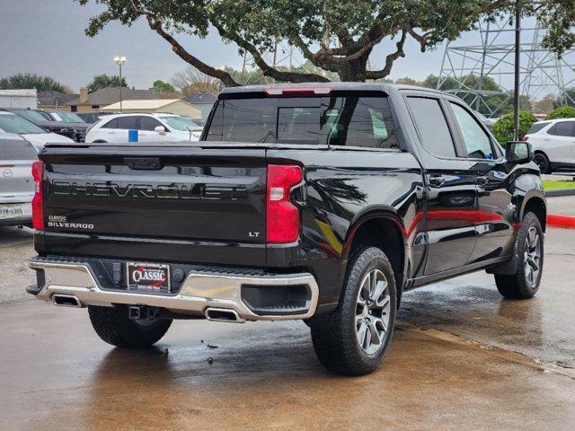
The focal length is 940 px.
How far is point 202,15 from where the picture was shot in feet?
92.0

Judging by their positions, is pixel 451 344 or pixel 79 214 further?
pixel 451 344

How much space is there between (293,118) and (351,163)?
1428 mm

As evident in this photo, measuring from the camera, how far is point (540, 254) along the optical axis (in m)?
9.02

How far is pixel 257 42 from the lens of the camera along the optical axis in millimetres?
28484

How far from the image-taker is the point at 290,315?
17.5 ft

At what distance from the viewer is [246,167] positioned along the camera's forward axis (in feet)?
17.5

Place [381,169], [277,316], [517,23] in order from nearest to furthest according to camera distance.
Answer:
[277,316]
[381,169]
[517,23]

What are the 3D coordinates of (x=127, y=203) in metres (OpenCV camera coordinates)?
(-0.98, -0.07, 5.73)

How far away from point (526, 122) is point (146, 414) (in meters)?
28.1

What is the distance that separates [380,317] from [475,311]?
2.48m

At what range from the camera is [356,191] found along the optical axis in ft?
19.3

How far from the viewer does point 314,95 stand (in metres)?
7.13

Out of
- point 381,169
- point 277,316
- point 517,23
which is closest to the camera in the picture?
point 277,316

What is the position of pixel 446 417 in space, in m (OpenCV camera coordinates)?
(0.89, 1.14, 5.27)

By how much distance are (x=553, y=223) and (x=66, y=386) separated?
10763 mm

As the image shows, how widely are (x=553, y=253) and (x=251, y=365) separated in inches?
260

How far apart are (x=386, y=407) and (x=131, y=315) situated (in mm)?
1656

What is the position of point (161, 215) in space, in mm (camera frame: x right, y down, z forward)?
(-758, 3, 5617)

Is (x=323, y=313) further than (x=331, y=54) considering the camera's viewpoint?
No

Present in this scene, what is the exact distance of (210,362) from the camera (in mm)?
6527

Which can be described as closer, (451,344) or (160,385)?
(160,385)

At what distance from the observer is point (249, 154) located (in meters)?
5.32
